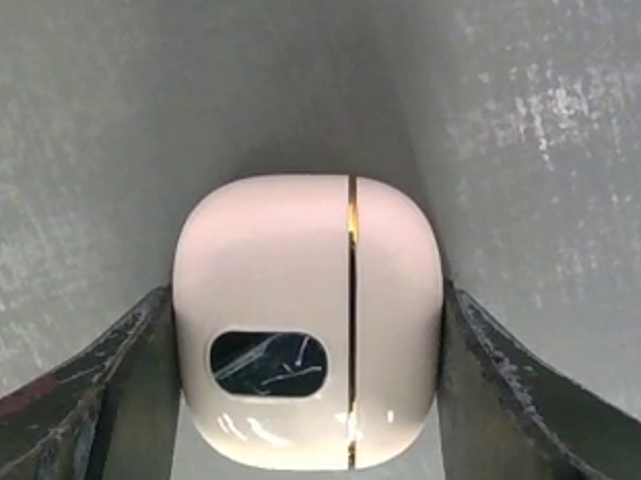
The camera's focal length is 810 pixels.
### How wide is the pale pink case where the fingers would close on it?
4.2 centimeters

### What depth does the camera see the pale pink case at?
12.4 centimeters

